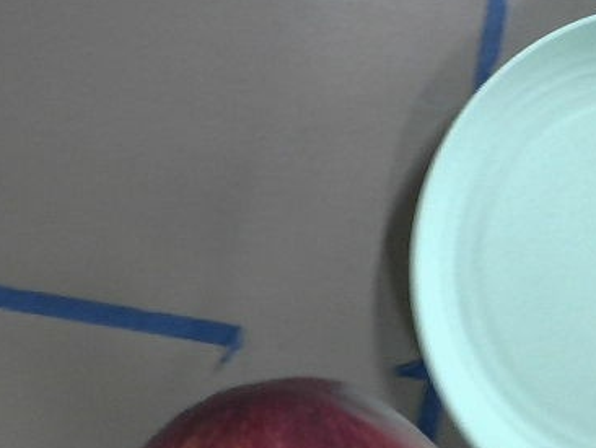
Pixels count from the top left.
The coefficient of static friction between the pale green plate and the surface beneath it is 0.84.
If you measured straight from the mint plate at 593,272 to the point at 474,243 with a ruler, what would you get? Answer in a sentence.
The 3D distance between the mint plate at 593,272 and the point at 474,243 comes to 6.0 cm.
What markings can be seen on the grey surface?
Blue tape-like strips.
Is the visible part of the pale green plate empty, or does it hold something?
Empty.
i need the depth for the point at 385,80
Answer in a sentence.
The camera is separated from the point at 385,80 by 35.4 cm.
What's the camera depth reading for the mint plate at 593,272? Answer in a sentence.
The mint plate at 593,272 appears at a camera distance of 35.7 cm.
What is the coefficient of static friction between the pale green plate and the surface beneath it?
The coefficient of static friction is 0.84.
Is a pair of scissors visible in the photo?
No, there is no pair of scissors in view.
